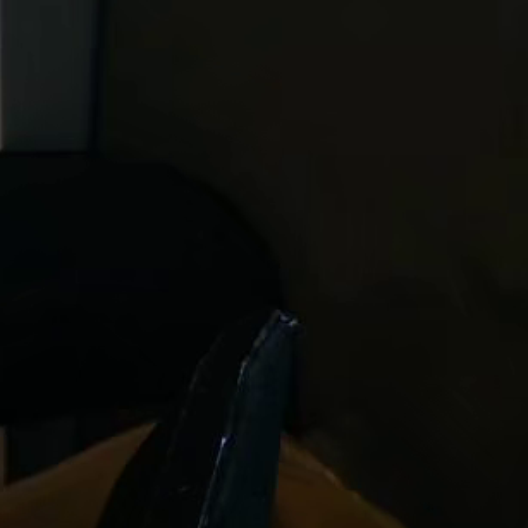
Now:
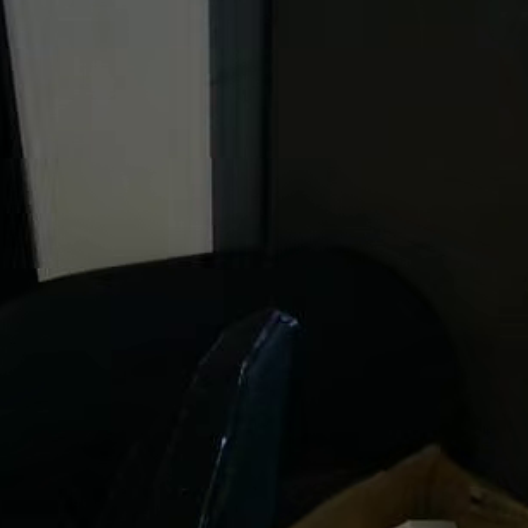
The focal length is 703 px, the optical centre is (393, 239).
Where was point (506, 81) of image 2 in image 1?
[371, 3]
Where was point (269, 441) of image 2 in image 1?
on the gripper
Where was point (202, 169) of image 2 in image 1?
out of view
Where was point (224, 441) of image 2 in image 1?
on the gripper
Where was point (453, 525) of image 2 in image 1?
hidden
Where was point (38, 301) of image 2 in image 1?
out of view
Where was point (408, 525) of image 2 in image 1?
hidden
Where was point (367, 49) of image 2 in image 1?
out of view
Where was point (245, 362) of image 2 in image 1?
on the gripper
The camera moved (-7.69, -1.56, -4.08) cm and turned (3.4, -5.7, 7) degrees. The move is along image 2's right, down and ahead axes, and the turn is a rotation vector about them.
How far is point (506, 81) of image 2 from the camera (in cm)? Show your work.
In image 1: (371, 3)
Lens distortion: small
Corrected for the turn = (371, 3) rotated by (-3.4, 5.7, -7) degrees = (415, 49)
Disparity in x = 415 - 506 = -91 px
Pixels from centre = 415 - 393 = 22 px
Depth = (focal length * move right - pixels from centre * move ahead) / disparity = (703 * (-7.69) - 22 * (-4.08)) / (-91) = (-5406.07 - (-89.76)) / (-91) = -5316.31 / (-91) = 58.4 cm
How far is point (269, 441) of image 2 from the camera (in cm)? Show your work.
In image 1: it moves with the camera, so can't triangulate
Estimated depth ≈ 9.4 cm
